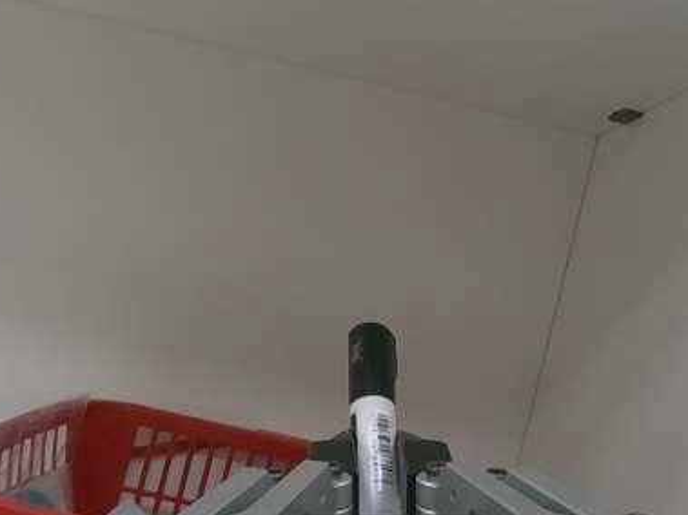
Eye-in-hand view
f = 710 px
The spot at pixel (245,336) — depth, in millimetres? 408 millimetres
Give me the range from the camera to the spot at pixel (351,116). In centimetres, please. 41.2 centimetres
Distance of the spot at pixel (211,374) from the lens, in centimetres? 40.7 centimetres
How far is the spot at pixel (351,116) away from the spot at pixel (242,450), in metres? 0.199 metres
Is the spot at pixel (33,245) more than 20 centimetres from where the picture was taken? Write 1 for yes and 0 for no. 1
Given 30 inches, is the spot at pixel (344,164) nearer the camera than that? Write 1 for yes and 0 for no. 1
